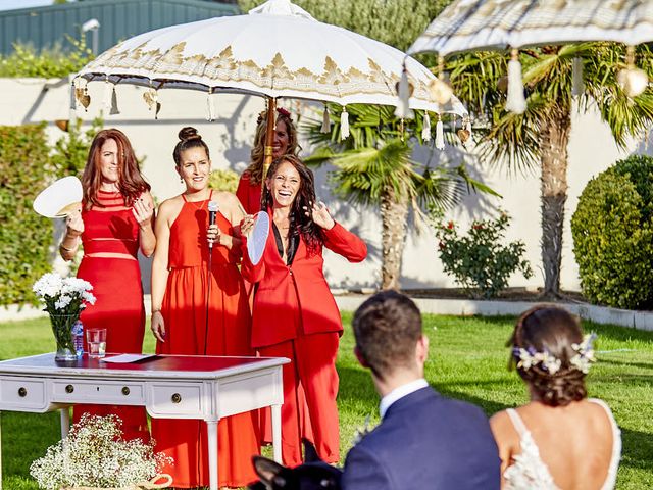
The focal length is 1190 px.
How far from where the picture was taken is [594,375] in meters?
9.95

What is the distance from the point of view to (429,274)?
16297 mm

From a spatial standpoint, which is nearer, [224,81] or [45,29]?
[224,81]

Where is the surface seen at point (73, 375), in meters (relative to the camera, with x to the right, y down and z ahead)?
(-1.21, 0.62, 5.68)

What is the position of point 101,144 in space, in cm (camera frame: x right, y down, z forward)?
(-127, -57, 671)

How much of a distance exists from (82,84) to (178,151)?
0.79m

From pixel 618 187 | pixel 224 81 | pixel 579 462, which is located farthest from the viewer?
pixel 618 187

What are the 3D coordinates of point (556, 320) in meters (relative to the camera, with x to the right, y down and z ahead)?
(0.71, 0.23, 3.64)

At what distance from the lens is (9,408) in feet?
19.3

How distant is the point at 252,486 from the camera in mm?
3383

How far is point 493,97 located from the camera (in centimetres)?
1445

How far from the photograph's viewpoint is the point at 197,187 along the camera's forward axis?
6.65m

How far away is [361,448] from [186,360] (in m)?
3.06

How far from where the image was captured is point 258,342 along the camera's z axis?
21.7 feet

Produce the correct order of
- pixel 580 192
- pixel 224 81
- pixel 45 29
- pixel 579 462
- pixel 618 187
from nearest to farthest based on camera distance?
pixel 579 462, pixel 224 81, pixel 618 187, pixel 580 192, pixel 45 29

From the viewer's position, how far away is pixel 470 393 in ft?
30.0

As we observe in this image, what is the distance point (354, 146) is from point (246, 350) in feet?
26.2

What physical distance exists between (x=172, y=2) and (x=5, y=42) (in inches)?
165

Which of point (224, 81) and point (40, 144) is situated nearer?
point (224, 81)

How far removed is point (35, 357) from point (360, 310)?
328cm

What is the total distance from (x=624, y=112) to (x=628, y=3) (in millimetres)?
10059

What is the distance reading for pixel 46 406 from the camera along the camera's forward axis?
5.79 m

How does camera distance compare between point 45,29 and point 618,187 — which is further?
point 45,29
